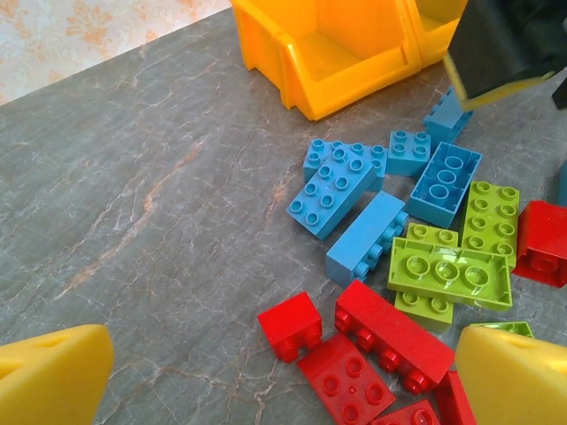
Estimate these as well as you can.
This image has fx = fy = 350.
Question: If pixels are streamed from the bottom row upward, does the small red brick at (291, 324) arrive before the blue bricks?
a) yes
b) no
Answer: a) yes

Question: In pixel coordinates with the origin at the top-left and y increasing downward, which has the smaller y value: the blue bricks or the small red brick at (291, 324)?
a) the blue bricks
b) the small red brick
Answer: a) the blue bricks

